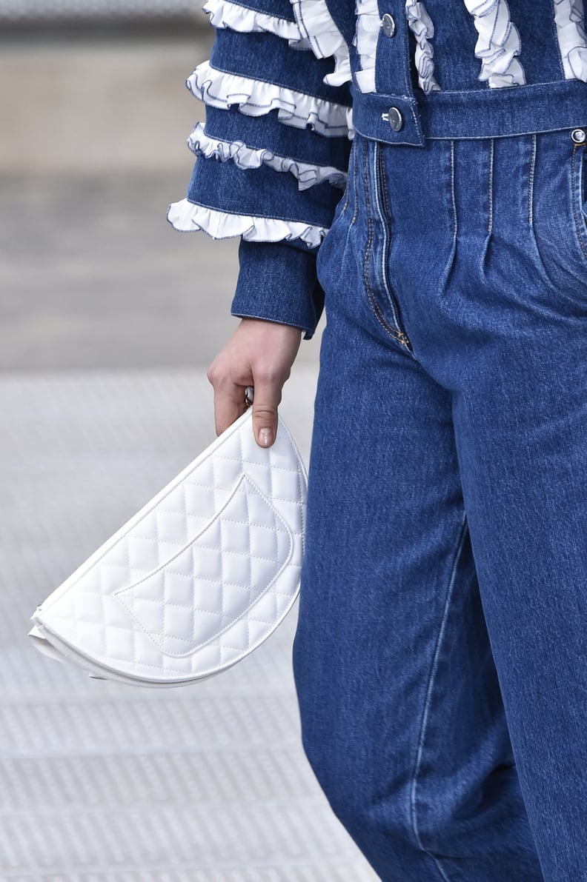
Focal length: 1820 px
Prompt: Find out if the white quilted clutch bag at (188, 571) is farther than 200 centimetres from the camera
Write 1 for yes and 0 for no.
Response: 0

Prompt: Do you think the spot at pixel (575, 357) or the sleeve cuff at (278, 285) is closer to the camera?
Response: spot at pixel (575, 357)

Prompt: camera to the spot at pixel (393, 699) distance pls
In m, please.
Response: 1.52

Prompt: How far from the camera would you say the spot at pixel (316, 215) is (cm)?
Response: 161

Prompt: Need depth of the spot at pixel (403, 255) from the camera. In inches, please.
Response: 55

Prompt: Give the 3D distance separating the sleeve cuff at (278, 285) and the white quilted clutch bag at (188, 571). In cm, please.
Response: 26

